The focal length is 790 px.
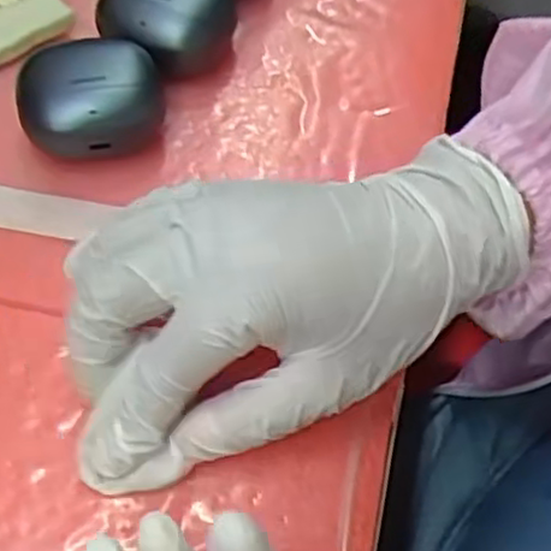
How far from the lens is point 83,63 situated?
0.310 meters

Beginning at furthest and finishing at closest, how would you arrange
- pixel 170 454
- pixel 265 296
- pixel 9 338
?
pixel 9 338 > pixel 170 454 > pixel 265 296

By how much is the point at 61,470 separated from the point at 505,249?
16.3cm

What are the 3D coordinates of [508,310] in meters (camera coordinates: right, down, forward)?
(0.085, 0.013, 0.290)

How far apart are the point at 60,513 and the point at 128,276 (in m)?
0.082

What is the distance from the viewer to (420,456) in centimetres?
40.5

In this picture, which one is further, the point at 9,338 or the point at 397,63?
the point at 397,63

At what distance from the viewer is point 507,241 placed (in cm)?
25.5

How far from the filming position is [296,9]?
15.04 inches

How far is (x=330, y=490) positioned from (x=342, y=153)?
0.147m

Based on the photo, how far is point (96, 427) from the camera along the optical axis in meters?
0.257

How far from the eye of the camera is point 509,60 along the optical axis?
323 millimetres

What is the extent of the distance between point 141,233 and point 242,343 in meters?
0.050

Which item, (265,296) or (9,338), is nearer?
(265,296)

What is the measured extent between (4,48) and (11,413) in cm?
16.6

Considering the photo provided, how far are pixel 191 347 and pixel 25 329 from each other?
0.289ft

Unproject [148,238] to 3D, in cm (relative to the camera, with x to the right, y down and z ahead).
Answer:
(-3.9, -1.1, 24.4)

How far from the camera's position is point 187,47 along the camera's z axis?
338mm

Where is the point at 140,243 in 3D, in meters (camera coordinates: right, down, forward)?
(-0.042, -0.009, 0.245)

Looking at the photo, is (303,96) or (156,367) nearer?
(156,367)

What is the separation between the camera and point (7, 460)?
256 millimetres

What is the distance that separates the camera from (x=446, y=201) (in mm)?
257

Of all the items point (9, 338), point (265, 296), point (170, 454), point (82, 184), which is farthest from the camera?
point (82, 184)
